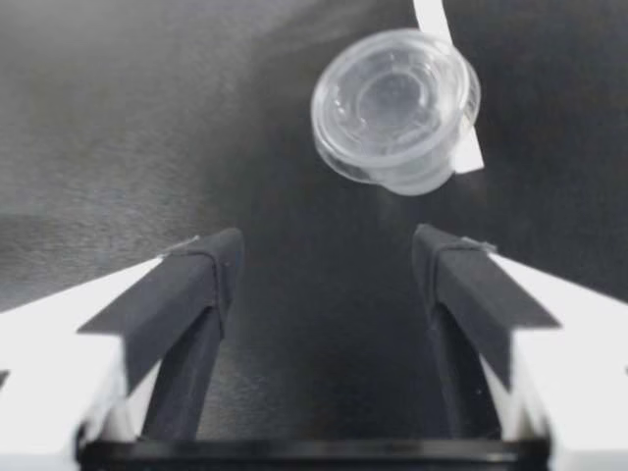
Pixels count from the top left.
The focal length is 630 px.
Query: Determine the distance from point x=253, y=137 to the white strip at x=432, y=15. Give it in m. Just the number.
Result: 0.075
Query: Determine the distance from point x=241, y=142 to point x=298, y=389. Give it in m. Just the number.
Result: 0.092
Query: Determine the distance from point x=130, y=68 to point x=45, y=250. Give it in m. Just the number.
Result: 0.084
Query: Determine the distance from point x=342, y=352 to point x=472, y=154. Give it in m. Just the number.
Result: 0.070
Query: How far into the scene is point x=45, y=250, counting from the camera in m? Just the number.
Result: 0.235
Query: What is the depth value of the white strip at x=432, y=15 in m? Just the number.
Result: 0.215
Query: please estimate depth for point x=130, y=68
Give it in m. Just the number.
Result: 0.262
